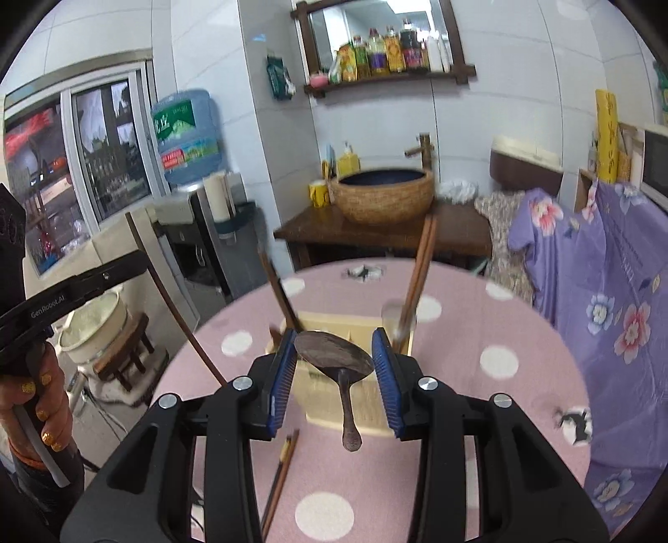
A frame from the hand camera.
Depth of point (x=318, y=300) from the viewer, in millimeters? 575
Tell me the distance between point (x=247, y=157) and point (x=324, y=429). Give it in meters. 0.992
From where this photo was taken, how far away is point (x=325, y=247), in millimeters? 1110
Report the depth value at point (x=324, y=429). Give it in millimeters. 312
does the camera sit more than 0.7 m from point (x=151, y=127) Yes
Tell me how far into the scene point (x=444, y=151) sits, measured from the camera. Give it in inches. 38.2
